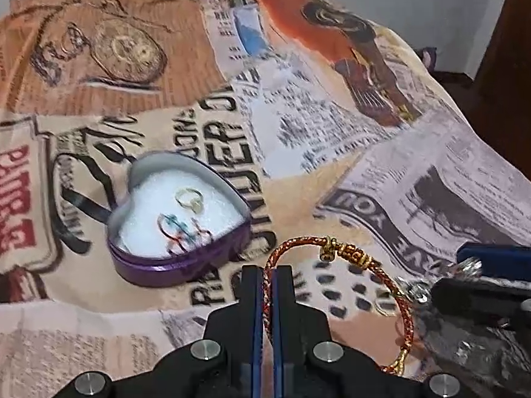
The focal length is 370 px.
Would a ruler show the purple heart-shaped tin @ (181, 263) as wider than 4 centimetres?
Yes.

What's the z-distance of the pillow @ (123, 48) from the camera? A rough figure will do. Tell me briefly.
Somewhere near 52 centimetres.

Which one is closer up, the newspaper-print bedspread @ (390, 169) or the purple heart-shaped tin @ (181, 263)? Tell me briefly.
Going with the purple heart-shaped tin.

